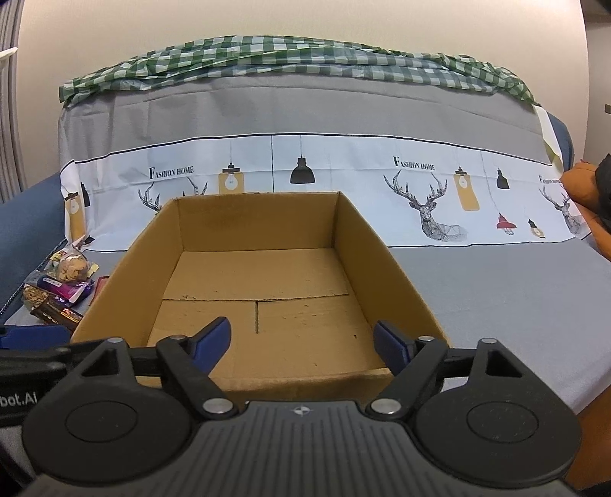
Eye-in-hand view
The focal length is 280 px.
Estimate how far the point at (111, 203) lies from the point at (421, 147) in the physical scene.
(A) 83.2 centimetres
(B) 130.1 centimetres

(A)

Tell me how far into the scene the point at (195, 280) sits, measured from the camera.
(A) 24.2 centimetres
(B) 41.2 centimetres
(C) 70.1 centimetres
(D) 14.3 centimetres

(B)

Judging by depth only, is the point at (250, 427) nearer to the viewer than the point at (129, 201)?
(A) Yes
(B) No

(A)

What's the camera's distance to the point at (508, 128)?
(A) 72.0 centimetres
(B) 105.6 centimetres

(A)

Depth estimate for the point at (111, 203), please.
(A) 90.5 centimetres
(B) 61.1 centimetres

(B)

Estimate how far the point at (250, 427) lies from the point at (508, 128) in the physical scene.
(A) 48.4 centimetres
(B) 109.4 centimetres
(C) 72.8 centimetres

(B)

Looking at this photo, what's the depth of the point at (421, 147)?
(A) 45.4 centimetres
(B) 68.1 centimetres

(B)

How far into the scene is the point at (142, 154), counting from the camera?
(A) 33.6 centimetres
(B) 60.5 centimetres

(B)

